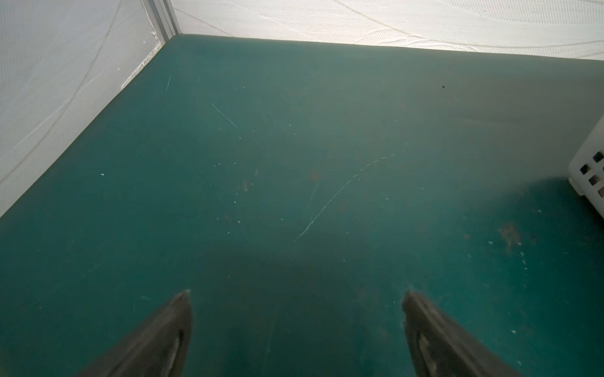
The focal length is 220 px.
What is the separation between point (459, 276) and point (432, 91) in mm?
219

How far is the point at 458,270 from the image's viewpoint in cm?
15.5

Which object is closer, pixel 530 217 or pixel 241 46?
pixel 530 217

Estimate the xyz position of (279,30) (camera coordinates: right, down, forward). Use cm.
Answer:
(-3.8, -24.6, 35.6)

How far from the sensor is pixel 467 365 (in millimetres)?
64

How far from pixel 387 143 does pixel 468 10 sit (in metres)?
0.27

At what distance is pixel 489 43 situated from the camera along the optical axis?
1.105ft

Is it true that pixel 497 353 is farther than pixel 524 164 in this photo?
No

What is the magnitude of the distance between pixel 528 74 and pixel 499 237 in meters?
0.27

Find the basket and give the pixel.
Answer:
[598, 167]

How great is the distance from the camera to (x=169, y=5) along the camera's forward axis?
342mm

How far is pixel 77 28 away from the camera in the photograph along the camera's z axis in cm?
25.1

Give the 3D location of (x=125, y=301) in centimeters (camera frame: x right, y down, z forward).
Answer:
(-11.4, 6.8, 14.1)

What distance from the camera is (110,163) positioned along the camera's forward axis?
207 millimetres

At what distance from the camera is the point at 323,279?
150 mm

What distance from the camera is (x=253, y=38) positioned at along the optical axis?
1.184 ft

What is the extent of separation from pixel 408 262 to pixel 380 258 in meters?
0.02

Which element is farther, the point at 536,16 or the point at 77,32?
the point at 536,16
